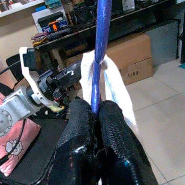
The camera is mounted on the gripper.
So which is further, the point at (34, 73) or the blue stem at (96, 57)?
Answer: point at (34, 73)
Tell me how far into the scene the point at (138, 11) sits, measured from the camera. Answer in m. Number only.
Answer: 1.274
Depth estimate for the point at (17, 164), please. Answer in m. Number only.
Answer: 0.728
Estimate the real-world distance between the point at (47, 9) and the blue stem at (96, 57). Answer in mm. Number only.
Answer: 1624
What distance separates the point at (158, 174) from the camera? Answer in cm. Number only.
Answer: 86.1
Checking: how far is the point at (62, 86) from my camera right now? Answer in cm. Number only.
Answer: 31.2
